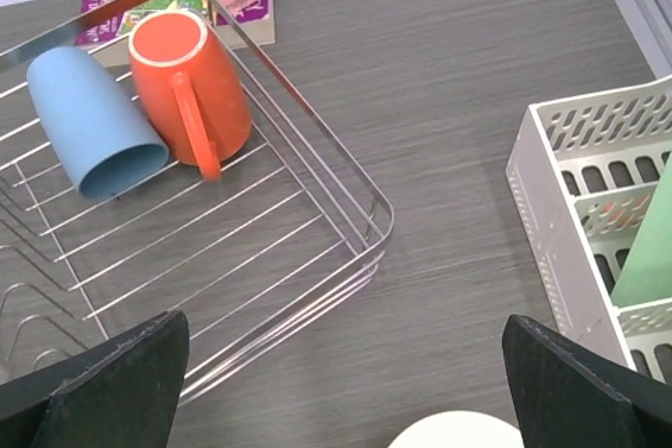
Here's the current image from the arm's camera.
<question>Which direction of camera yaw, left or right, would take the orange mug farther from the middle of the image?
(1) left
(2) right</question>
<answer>2</answer>
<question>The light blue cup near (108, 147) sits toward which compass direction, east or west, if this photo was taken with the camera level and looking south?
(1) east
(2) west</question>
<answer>1</answer>
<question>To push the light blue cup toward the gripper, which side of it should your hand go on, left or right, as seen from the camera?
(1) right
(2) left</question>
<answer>2</answer>
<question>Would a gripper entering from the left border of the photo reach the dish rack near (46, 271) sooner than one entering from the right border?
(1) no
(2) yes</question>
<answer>2</answer>
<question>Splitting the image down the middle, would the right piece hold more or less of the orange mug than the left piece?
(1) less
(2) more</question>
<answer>1</answer>
